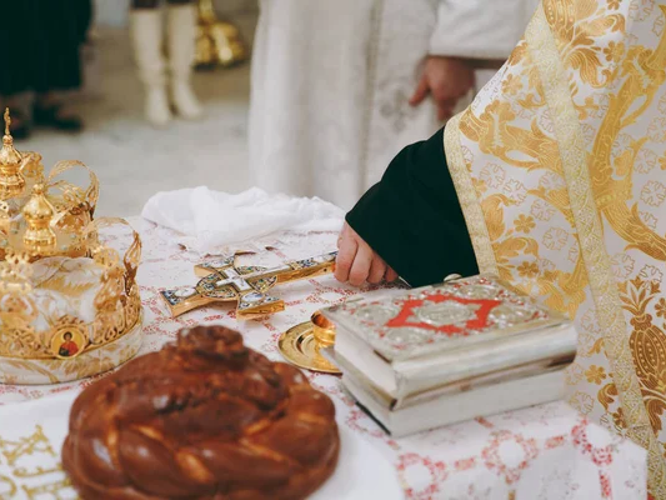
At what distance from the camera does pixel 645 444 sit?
93 centimetres

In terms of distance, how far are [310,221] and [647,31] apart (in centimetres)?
53

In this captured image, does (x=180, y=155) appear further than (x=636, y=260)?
Yes

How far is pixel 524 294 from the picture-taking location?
0.80m

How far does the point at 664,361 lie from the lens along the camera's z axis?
3.01ft

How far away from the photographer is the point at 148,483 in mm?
588

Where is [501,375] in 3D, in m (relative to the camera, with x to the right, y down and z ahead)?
(0.14, 0.10, 0.72)

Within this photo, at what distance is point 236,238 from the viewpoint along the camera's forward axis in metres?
1.17

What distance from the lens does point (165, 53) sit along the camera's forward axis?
15.4 ft

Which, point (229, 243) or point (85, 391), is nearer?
point (85, 391)

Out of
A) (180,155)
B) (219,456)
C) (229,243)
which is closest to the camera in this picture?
(219,456)

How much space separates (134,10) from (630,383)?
3.69m

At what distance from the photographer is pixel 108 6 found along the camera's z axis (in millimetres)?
5817

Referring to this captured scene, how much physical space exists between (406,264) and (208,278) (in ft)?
0.75

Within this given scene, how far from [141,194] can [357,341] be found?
9.15ft

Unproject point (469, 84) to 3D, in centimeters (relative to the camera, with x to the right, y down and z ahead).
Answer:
(30, -37, 199)

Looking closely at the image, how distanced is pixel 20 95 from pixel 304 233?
3.21 meters

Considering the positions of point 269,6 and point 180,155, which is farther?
point 180,155

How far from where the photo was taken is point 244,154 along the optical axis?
3.95m

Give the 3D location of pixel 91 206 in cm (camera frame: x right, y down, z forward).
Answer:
(-27, -5, 100)

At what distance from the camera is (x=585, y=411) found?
37.3 inches

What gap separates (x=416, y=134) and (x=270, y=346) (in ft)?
4.04

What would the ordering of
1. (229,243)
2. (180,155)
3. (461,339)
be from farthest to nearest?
1. (180,155)
2. (229,243)
3. (461,339)
